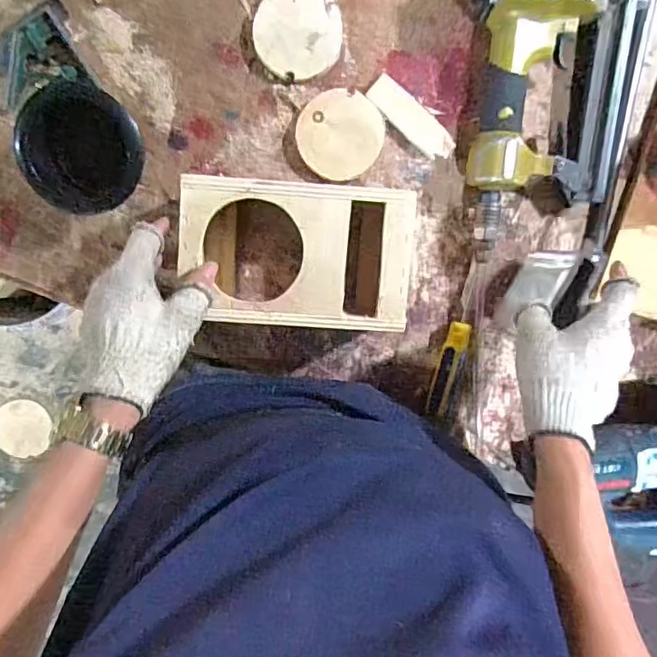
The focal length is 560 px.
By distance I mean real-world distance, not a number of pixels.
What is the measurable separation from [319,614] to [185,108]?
453 millimetres

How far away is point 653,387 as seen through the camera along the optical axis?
0.557 metres

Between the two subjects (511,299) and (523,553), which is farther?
(511,299)

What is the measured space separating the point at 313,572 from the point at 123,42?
485 mm

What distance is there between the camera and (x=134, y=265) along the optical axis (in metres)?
0.410

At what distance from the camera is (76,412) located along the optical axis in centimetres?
37.2

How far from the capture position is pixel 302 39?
51.6 cm

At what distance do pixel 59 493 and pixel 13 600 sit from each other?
0.065 meters

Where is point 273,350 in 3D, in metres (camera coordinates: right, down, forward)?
(-0.056, 0.023, 0.559)

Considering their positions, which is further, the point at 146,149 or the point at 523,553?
the point at 146,149

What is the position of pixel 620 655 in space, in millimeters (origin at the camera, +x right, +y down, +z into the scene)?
(188, 210, 357)

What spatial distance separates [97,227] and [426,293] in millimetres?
327

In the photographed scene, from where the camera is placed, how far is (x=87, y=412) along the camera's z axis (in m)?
0.372

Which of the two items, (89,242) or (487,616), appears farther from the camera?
(89,242)

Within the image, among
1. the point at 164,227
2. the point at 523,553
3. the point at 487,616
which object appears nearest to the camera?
the point at 487,616

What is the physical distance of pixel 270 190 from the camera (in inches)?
18.12

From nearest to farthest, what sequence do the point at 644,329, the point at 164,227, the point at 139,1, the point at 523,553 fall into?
the point at 523,553
the point at 164,227
the point at 139,1
the point at 644,329

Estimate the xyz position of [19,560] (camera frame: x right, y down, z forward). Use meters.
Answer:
(-0.191, 0.143, 0.334)

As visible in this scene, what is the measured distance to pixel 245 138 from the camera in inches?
20.92

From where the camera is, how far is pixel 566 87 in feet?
1.786

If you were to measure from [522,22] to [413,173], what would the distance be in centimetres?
15.3

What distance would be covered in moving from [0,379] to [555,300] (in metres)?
1.191

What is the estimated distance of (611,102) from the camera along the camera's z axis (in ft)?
1.725
